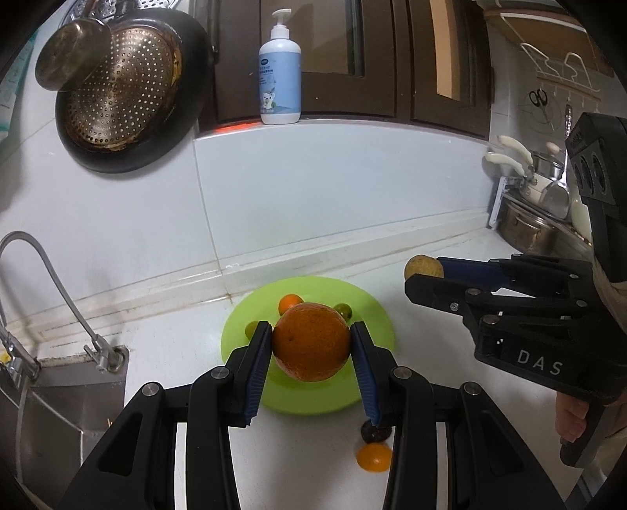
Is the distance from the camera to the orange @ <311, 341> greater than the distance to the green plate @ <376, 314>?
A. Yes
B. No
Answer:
B. No
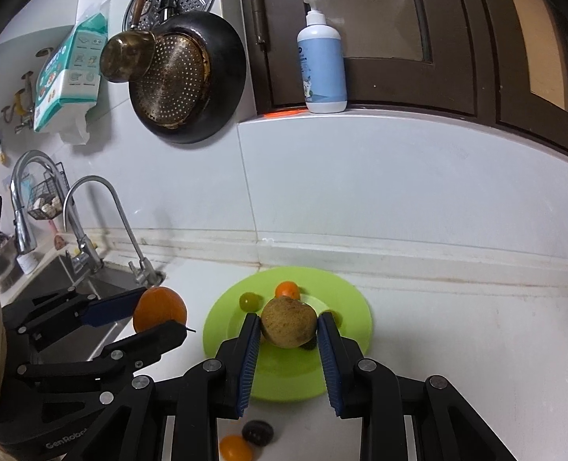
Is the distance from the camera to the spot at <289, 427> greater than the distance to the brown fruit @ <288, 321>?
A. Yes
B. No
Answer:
A. Yes
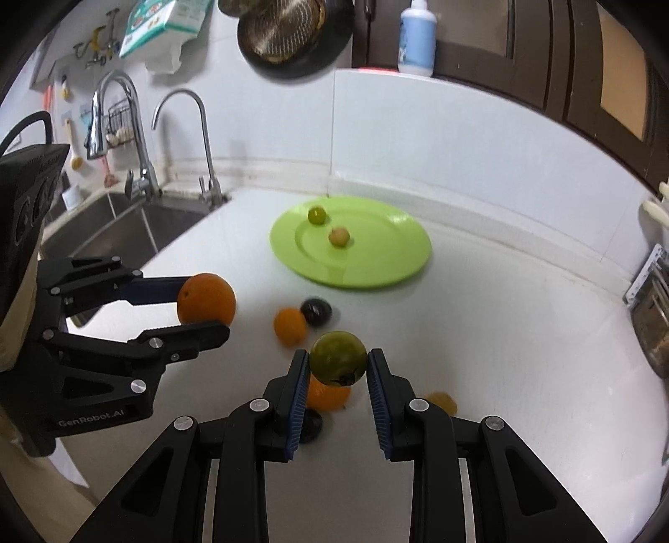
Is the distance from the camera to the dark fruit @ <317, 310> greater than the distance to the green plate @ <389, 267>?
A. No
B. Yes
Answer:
A. No
